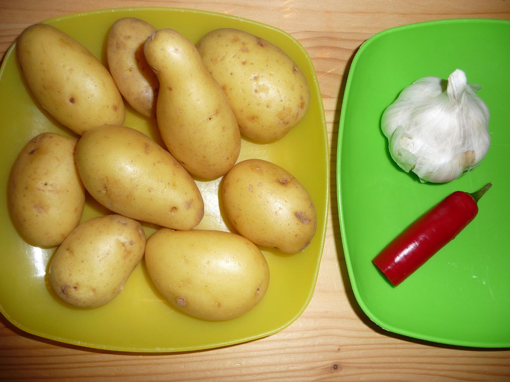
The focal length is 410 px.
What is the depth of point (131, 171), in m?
0.21
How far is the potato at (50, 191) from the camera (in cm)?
23.0
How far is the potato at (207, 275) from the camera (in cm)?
23.0
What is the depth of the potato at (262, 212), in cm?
23.6
